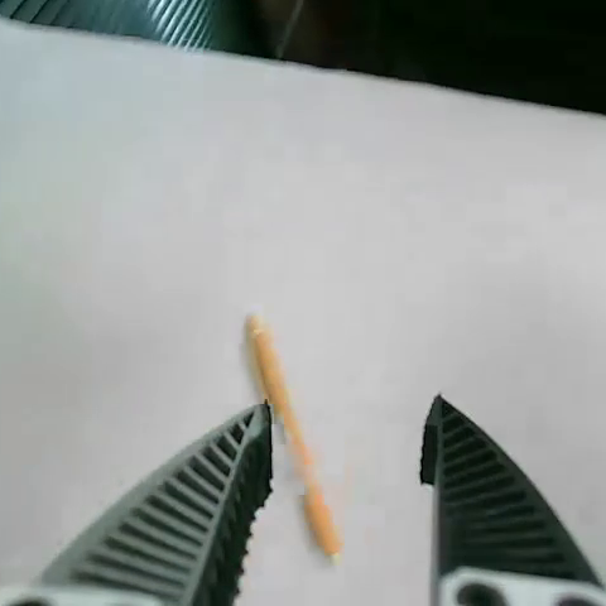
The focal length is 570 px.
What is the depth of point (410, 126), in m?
0.422
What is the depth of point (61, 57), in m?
0.480
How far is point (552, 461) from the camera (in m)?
0.306
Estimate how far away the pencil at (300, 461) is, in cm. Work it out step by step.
Physical span ≈ 14.6 cm
Edges: (251, 316), (334, 561)
Apparent span = √((334 - 251)² + (561 - 316)²) = 259 px
Distance from the camera = focal length · physical span / apparent span = 570 · 14.6 / 259 = 32.1 cm
